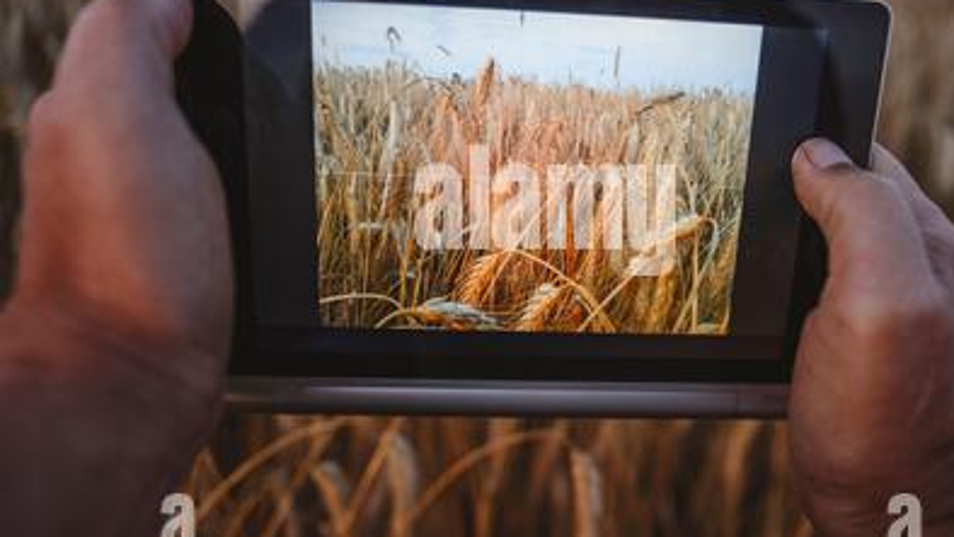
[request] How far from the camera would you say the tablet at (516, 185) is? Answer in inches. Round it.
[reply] 17 inches
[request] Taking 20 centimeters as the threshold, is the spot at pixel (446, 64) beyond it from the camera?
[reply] Yes
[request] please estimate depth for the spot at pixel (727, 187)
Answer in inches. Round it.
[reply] 18 inches
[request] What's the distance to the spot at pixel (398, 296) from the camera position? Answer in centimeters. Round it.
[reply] 45 centimeters
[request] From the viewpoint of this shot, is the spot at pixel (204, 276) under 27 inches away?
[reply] Yes
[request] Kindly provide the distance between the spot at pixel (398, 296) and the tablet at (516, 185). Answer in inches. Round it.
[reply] 2 inches
